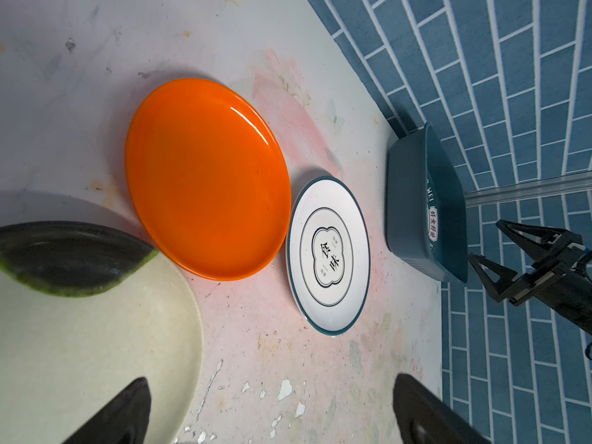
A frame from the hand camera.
Q1. Guess how far the surface at x=172, y=407 is from the lens. In centimeters, please.
A1. 15.3cm

Q2. Estimate the real-world distance between the surface at x=352, y=217 and the surface at x=431, y=365. In centimeters, please.
A2. 48.5cm

Q3. At what distance from the camera does the surface at x=67, y=61 appear, in centimeters?
A3. 14.6cm

